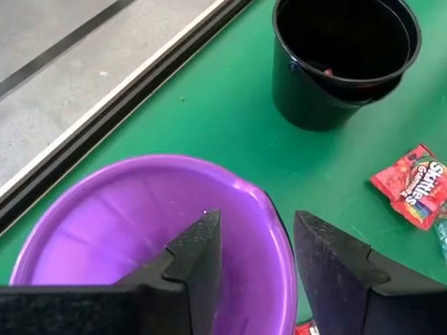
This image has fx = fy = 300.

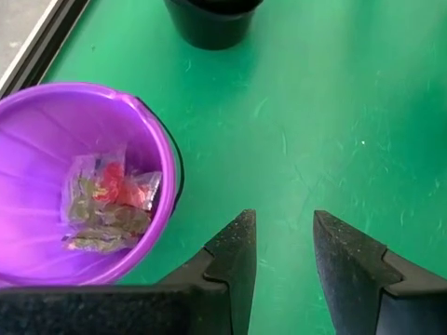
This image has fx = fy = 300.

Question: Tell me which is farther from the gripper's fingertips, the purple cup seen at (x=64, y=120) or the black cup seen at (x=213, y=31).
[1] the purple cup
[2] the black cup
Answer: 2

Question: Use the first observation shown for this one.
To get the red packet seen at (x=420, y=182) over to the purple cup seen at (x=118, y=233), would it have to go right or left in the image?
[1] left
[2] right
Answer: 1

